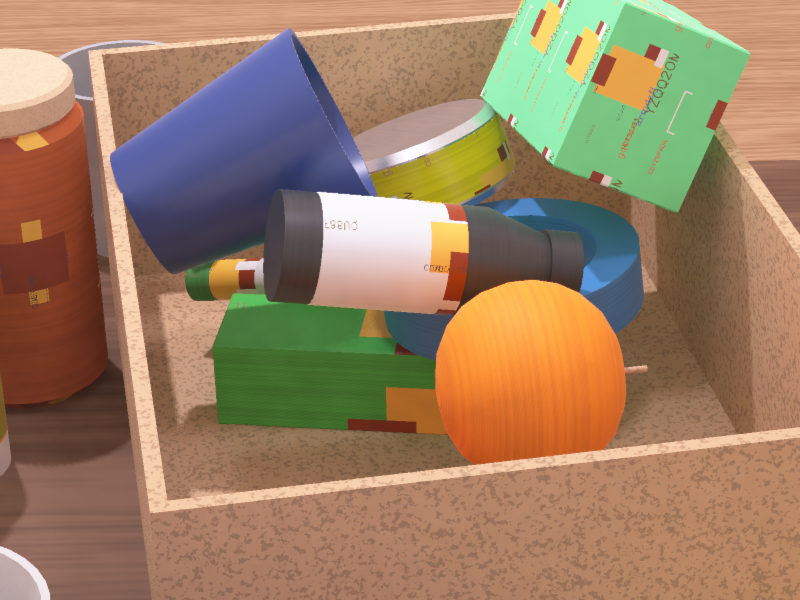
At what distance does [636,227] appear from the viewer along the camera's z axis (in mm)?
1108

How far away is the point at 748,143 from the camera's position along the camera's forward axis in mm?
2934

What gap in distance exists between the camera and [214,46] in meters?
1.055

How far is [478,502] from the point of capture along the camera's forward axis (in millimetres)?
745

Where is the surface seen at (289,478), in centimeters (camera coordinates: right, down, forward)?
(-4.6, 7.4, 95.0)

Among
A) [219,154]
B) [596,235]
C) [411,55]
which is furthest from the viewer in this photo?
[411,55]

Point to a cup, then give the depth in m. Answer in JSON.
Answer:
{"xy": [237, 157], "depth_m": 0.911}

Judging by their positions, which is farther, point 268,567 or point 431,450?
point 431,450

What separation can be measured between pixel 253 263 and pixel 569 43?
174 mm

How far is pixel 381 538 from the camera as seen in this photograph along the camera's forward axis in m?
0.745

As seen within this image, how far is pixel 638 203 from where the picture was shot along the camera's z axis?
1.100m

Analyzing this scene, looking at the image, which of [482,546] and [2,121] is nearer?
[482,546]

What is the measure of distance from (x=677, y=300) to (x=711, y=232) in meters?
0.074

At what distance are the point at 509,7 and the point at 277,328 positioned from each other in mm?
2426

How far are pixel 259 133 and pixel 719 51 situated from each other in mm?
189

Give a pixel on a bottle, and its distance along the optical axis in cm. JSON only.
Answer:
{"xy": [404, 252], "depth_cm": 87.7}

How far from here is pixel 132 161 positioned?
3.040 feet

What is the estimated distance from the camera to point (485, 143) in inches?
39.42

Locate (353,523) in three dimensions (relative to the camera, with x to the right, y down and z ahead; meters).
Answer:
(-0.015, 0.072, 0.740)
